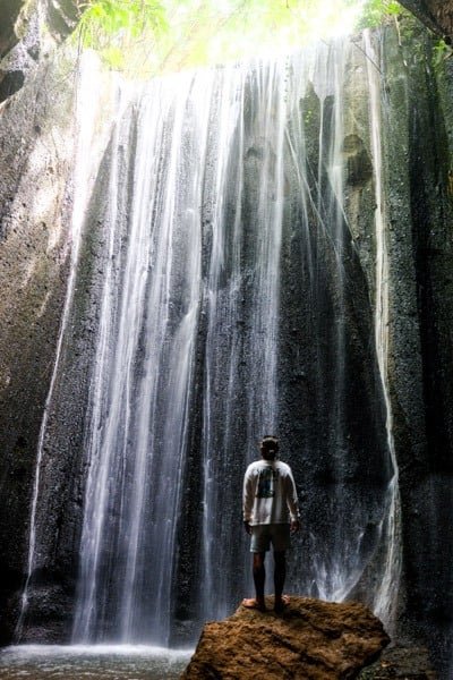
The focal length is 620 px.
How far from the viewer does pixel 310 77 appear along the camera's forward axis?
10.5 m

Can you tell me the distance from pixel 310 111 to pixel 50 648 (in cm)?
870

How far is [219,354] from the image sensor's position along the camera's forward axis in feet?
30.6

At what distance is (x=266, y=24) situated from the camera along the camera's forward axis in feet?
37.5

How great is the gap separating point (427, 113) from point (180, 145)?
4.16 m

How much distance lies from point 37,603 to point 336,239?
6.46 m

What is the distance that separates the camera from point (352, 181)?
9.48 m

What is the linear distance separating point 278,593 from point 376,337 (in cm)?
447

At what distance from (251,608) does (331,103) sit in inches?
321

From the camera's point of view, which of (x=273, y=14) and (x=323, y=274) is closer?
(x=323, y=274)

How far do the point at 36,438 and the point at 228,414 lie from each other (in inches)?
105

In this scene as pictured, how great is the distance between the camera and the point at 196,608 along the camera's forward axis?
791cm

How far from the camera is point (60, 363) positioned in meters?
8.76

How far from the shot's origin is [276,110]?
10539 millimetres

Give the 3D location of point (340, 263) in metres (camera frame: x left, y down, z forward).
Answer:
(-1.70, -1.14, 9.22)

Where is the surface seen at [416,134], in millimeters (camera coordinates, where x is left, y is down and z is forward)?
(-2760, -2991, 8984)

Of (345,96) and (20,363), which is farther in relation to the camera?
(345,96)

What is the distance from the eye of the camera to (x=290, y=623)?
4.66 m

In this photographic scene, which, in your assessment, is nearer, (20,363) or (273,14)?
(20,363)

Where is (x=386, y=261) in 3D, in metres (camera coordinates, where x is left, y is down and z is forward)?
(-2.22, -1.09, 8.55)

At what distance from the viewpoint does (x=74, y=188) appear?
9812 millimetres
